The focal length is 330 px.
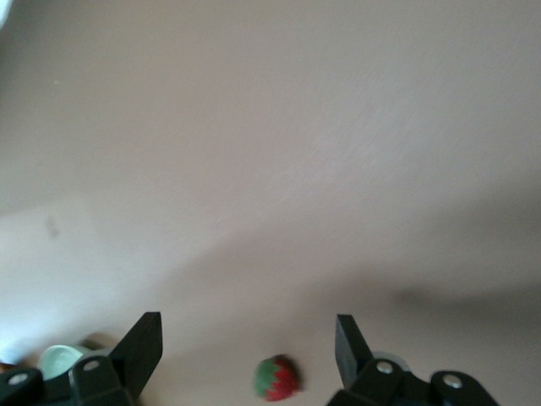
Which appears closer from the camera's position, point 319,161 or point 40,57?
point 319,161

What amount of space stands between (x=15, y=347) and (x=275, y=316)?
1.733 ft

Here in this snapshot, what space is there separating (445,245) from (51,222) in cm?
46.8

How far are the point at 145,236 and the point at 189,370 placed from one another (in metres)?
0.14

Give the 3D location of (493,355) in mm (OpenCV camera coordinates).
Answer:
(131, 90, 192)

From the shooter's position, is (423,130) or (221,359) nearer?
(423,130)

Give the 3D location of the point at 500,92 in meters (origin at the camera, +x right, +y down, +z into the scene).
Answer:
(0.124, -0.061, 0.176)

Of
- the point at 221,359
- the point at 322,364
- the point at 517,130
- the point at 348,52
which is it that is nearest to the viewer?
the point at 517,130

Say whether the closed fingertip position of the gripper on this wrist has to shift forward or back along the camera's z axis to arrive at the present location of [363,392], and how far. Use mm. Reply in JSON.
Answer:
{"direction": "back", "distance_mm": 69}

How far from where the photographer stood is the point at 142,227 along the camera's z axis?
0.34 metres

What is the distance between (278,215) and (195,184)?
0.09 meters

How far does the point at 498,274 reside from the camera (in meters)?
0.19

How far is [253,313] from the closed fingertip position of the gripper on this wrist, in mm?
120

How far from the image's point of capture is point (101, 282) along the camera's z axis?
0.39 metres

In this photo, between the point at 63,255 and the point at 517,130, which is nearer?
the point at 517,130

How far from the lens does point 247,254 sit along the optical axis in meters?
0.28

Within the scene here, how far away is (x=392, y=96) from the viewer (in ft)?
0.67

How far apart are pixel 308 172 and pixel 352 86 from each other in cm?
6.5

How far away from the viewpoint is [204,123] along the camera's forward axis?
0.28 m

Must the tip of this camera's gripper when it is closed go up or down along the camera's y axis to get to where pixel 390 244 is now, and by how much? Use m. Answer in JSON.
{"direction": "up", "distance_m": 0.033}

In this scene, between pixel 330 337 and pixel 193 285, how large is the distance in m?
0.14

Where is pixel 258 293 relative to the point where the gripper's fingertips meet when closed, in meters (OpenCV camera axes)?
(-0.001, 0.015, 0.110)

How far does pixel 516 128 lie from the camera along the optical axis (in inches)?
6.87

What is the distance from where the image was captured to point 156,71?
1.001ft

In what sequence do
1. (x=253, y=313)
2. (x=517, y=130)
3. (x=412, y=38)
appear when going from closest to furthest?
(x=517, y=130) < (x=412, y=38) < (x=253, y=313)

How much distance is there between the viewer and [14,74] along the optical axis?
44.2 centimetres

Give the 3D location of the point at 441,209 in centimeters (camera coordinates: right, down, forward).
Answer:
(10.2, 0.3, 19.7)
